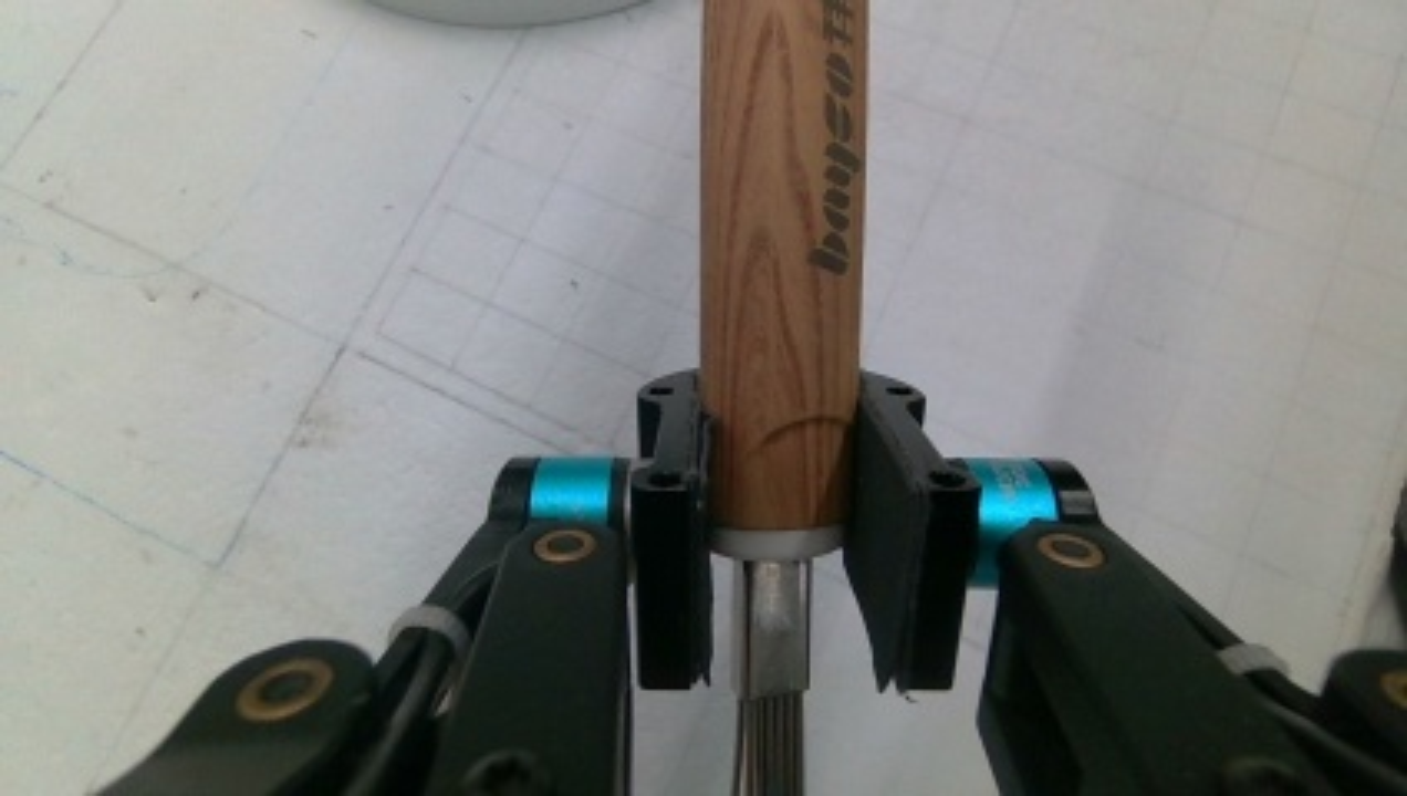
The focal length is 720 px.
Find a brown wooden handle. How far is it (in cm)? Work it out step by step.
Position in the image: (784, 44)
Edges: (701, 263), (860, 266)
Size in pixels = √((860 - 701)² + (266 - 263)²) = 159 px
Physical size ≈ 2.0 cm
Depth = focal length × physical size / size in pixels = 720 × 2.0 / 159 = 9.1 cm
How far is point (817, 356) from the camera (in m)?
0.09
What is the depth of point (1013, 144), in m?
0.19
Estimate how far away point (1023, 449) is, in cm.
17.1
